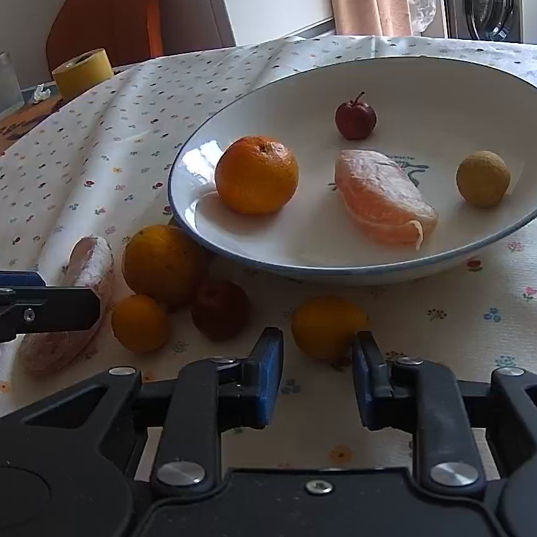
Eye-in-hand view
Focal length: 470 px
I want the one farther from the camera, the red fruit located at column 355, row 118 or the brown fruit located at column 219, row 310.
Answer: The red fruit, I'd say.
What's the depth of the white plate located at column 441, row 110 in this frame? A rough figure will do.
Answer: Somewhere near 28 cm.
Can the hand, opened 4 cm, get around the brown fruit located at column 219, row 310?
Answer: yep
